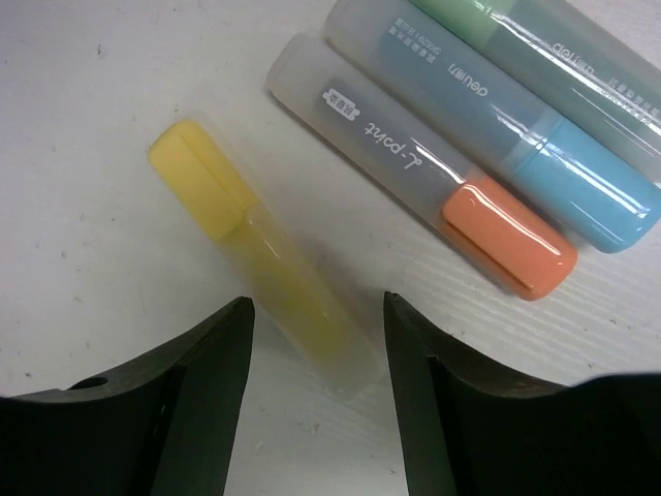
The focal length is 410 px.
What's the distance from my viewpoint to the surface at (147,431) in inches? -> 2.5 in from the camera.
What's the distance from my viewpoint to the surface at (316,157) in inches? -> 5.8 in from the camera.
What's the distance from my viewpoint to the surface at (642,259) in inches? -> 5.3 in from the camera.
What's the distance from my viewpoint to the surface at (200,378) in inches? -> 3.5 in from the camera.
What's the distance from my viewpoint to the surface at (459,208) in inches? -> 5.0 in from the camera.
What's the distance from my viewpoint to the surface at (629,40) in inches? -> 4.9 in from the camera.
